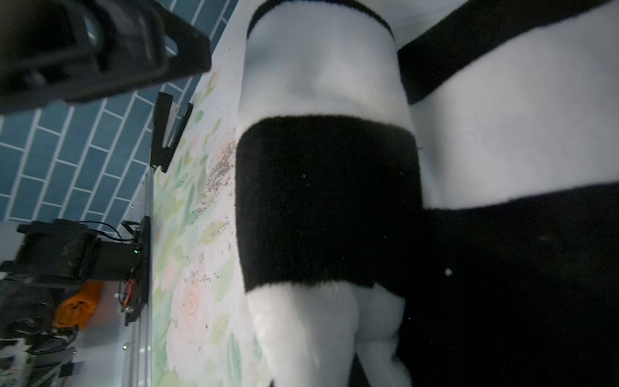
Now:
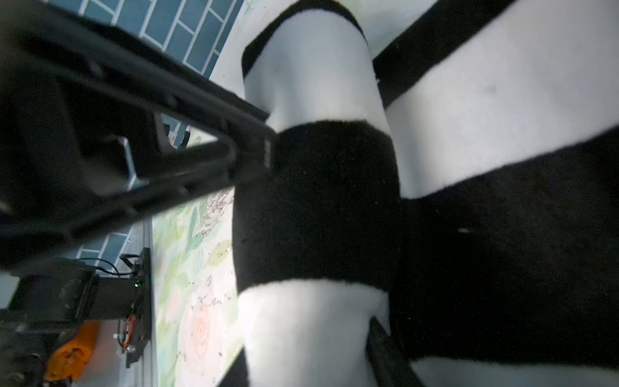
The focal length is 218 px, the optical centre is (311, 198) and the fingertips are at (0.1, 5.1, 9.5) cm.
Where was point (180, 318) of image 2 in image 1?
[174, 288]
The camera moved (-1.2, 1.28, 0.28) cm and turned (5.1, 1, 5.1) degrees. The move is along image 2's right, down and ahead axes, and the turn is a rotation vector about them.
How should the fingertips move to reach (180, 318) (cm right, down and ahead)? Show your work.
Same point in image 1: (174, 288)
Lens distortion: small
Corrected for the turn = (174, 288) rotated by (-5.1, -1, -5.1) degrees = (172, 326)
Parallax in x = 172 - 180 = -8 px, too small to triangulate
Depth ≈ 28.1 cm
Right of the camera ≈ -17.0 cm
Down from the camera ≈ 14.5 cm
From the fingertips = (right, down, depth) - fingertips = (-17.0, 14.5, 28.1) - (0.1, 5.1, 9.5) = (-17.1, 9.4, 18.6) cm
Between the fingers? no
